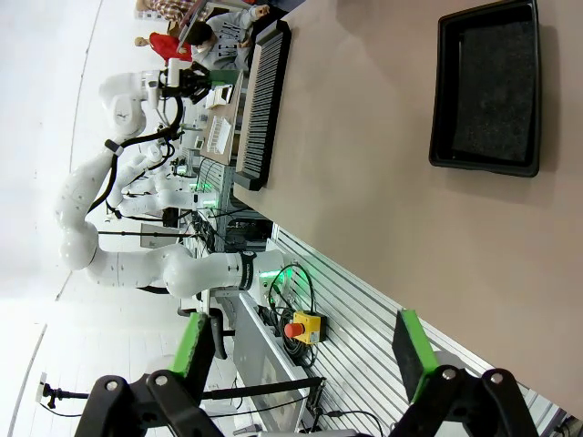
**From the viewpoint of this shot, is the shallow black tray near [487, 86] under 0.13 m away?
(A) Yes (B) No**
B

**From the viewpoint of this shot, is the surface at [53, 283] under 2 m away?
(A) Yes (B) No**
B

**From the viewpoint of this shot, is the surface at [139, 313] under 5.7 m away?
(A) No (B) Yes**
B

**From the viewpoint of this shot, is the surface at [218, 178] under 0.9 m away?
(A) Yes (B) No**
B

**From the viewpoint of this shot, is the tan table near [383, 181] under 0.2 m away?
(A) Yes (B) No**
B

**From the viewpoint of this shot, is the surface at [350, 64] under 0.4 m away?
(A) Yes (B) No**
B

